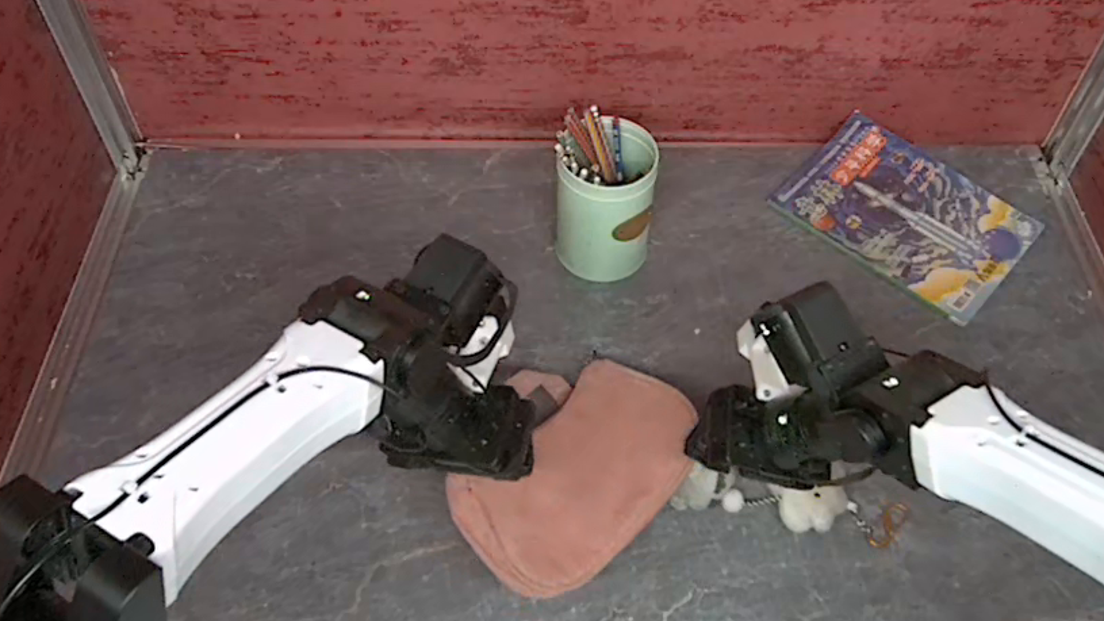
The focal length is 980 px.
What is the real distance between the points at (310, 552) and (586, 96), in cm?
61.7
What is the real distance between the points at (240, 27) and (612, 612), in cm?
75.2
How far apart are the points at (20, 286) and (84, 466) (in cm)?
21.5
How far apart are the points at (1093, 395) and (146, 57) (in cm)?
111.9
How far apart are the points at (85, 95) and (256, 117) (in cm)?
19.6
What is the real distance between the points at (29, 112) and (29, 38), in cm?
8.0
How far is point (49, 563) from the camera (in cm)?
48.9
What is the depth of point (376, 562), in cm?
90.1
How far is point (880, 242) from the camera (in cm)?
113.7
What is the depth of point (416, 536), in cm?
91.8
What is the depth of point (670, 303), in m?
1.090
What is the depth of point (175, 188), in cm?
119.5
